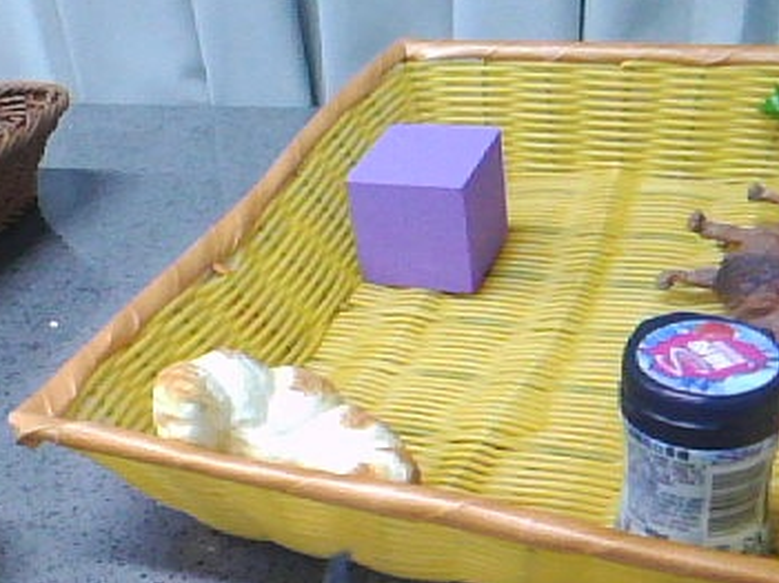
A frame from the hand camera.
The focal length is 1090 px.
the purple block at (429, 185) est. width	8.0cm
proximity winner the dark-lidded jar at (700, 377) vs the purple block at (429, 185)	the dark-lidded jar
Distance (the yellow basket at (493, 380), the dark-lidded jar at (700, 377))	15.6cm
